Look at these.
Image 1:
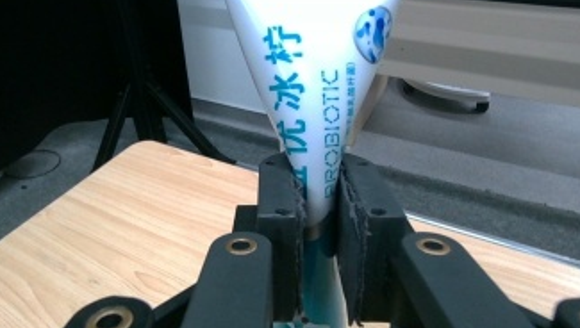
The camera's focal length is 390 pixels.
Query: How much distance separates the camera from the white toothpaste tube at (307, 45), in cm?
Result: 7.9 centimeters
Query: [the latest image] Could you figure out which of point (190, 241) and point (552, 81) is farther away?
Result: point (552, 81)
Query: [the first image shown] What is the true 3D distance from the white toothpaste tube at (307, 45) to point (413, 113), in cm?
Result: 177.5 centimeters
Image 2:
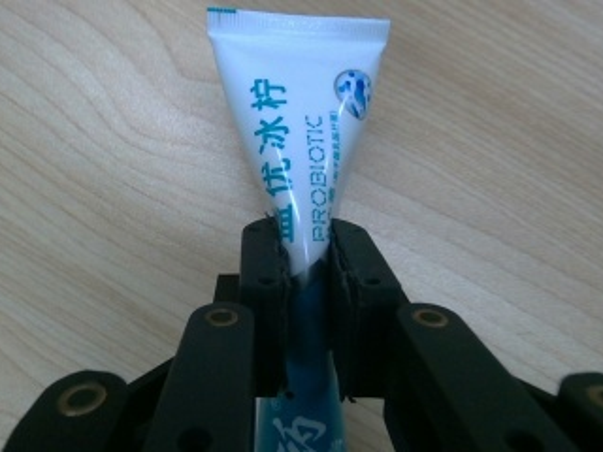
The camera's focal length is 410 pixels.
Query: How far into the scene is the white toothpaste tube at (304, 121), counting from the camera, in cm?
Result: 8.3 centimeters
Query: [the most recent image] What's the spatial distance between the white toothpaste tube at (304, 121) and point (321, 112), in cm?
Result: 0.4 centimeters
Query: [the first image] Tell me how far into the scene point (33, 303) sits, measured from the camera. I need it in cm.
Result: 34.1 centimeters
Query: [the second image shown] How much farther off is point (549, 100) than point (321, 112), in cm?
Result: 5.9 centimeters
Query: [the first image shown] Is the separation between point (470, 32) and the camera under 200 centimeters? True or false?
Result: true
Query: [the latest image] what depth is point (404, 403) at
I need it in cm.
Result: 7.0 centimeters
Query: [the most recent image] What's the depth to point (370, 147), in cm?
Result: 13.7 centimeters
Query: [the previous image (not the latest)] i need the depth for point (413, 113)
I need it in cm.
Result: 175.5 centimeters
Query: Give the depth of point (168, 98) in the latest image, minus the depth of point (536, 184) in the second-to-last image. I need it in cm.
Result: -122.9 centimeters
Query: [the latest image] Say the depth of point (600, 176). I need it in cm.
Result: 14.1 centimeters
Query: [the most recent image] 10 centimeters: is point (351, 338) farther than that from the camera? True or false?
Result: false
